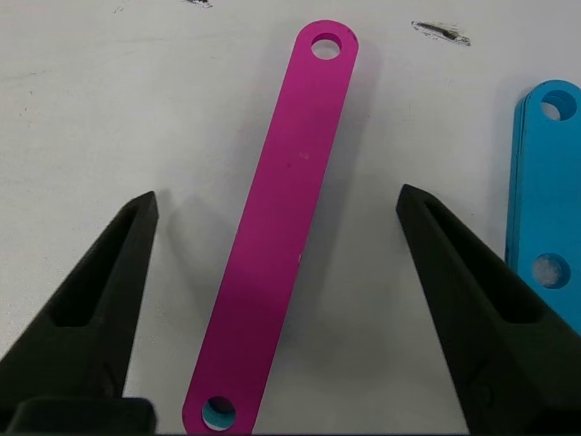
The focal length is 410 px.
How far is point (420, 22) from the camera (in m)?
0.142
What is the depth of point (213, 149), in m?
0.138
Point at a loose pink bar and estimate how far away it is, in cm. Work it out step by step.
Pixel: (274, 225)
Endpoints: (240, 221), (306, 240)
Apparent span = √((306 - 240)² + (240 - 221)²) = 69 px
Actual span ≈ 2.0 cm
Distance = focal length · actual span / apparent span = 410 · 2.0 / 69 = 11.9 cm
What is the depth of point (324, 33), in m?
0.130
